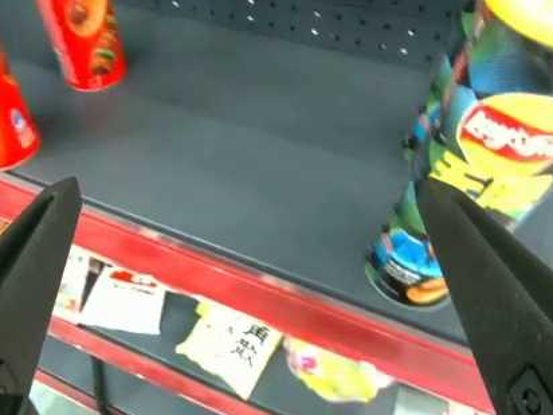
**Question:** Tell me the distance from the viewpoint to pixel 240,331.
**Answer:** Roughly 0.70 m

**Question:** Give an estimate of the distance between pixel 346,411 and pixel 396,104.
**Answer:** Roughly 0.46 m

**Question:** Can you tell me whether pixel 396,104 or pixel 314,335 is closer to the camera?
**Answer:** Pixel 314,335

